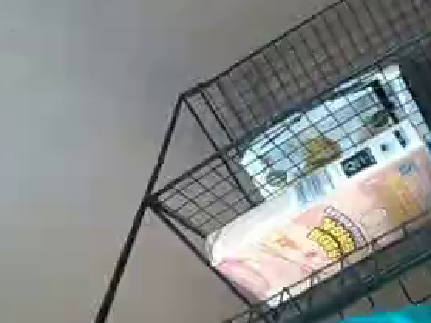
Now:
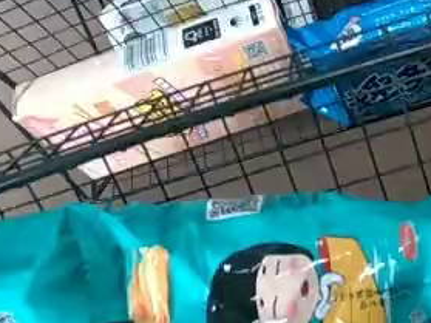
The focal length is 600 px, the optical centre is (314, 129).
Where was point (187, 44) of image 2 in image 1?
[349, 174]
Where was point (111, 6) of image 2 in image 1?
[251, 153]
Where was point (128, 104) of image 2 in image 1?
[304, 234]
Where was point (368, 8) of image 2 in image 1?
out of view
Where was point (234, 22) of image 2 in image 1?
[384, 148]
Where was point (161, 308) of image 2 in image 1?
out of view
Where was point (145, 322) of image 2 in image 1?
out of view
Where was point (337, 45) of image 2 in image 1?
out of view
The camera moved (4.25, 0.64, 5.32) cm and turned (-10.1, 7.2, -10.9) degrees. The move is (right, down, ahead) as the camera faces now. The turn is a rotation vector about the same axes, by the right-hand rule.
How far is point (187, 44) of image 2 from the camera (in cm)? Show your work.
Match in image 1: (349, 174)
Lens distortion: small
With the camera's turn undone = (349, 174) rotated by (10.1, -7.2, 10.9) degrees = (275, 67)
Shift in x = 275 - 187 = 88 px
Pixels from centre = 275 - 314 = -39 px
Depth = (focal length * move right - pixels from centre * move ahead) / shift = (600 * 4.25 - (-39) * 5.32) / 88 = (2550 - (-207.48)) / 88 = 2757.48 / 88 = 31.3 cm
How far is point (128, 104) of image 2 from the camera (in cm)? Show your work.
Match in image 1: (304, 234)
Lens distortion: small
With the camera's turn undone = (304, 234) rotated by (10.1, -7.2, 10.9) degrees = (219, 117)
Shift in x = 219 - 128 = 91 px
Pixels from centre = 219 - 314 = -95 px
Depth = (focal length * move right - pixels from centre * move ahead) / shift = (600 * 4.25 - (-95) * 5.32) / 91 = (2550 - (-505.4)) / 91 = 3055.4 / 91 = 33.6 cm
